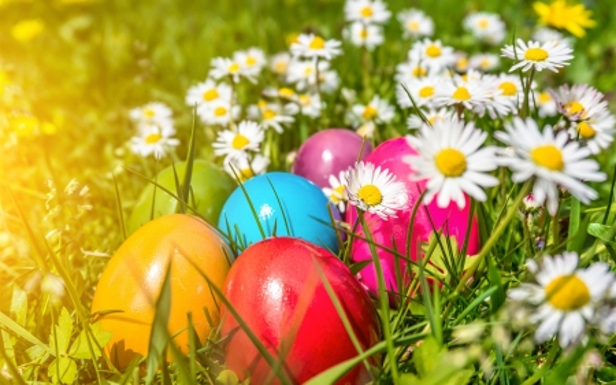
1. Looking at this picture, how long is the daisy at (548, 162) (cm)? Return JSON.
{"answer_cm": 2.9}
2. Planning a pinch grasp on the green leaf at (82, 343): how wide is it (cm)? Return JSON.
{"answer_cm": 0.9}
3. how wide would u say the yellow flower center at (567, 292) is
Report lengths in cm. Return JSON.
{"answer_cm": 1.1}
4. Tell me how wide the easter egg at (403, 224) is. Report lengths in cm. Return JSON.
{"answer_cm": 4.3}
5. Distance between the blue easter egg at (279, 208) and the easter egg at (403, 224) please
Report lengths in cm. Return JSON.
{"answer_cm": 4.5}
